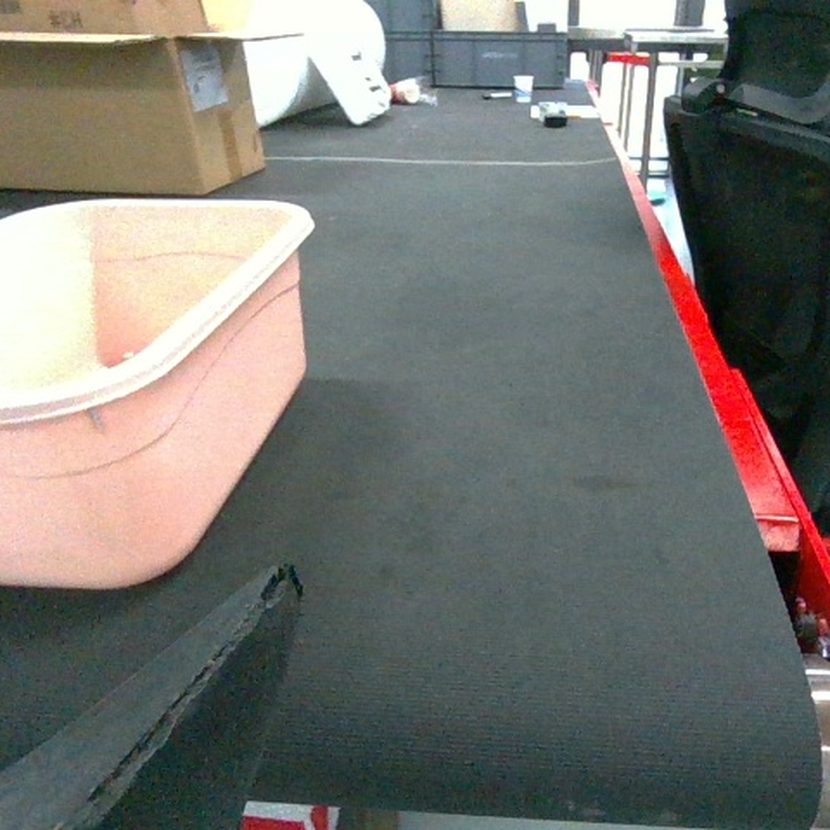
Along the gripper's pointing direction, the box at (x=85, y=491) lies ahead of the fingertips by 18.9 cm.
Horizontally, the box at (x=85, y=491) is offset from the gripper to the left.
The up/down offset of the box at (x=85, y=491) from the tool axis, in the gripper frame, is 11.8 cm down.
